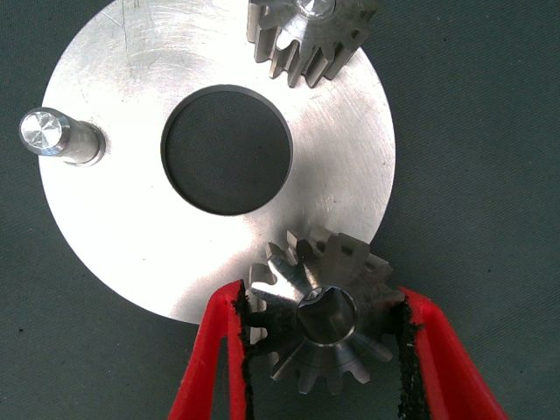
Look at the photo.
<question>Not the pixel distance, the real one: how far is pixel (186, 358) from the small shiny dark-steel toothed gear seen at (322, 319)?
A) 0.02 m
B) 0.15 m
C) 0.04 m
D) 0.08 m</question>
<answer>D) 0.08 m</answer>
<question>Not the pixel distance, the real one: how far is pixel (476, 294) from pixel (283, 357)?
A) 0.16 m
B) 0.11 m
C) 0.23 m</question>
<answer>B) 0.11 m</answer>
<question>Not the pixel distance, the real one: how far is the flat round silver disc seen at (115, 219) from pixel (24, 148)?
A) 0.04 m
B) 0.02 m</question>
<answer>A) 0.04 m</answer>
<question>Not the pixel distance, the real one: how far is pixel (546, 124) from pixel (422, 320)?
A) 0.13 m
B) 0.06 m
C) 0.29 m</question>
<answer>A) 0.13 m</answer>
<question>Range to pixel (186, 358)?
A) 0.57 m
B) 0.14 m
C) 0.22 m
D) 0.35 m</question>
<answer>B) 0.14 m</answer>
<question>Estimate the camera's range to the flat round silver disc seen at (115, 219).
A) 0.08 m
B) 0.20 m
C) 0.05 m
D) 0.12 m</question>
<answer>D) 0.12 m</answer>
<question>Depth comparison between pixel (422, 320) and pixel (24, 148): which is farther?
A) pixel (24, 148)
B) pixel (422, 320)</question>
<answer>A) pixel (24, 148)</answer>
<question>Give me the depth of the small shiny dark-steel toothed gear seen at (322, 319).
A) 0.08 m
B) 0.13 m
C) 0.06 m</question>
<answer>A) 0.08 m</answer>
